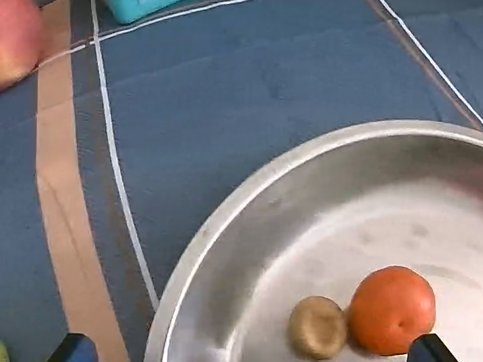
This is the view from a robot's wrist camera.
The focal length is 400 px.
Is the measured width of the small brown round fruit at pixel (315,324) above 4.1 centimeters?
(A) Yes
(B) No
(B) No
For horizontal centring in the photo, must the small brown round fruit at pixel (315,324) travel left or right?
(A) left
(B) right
(A) left
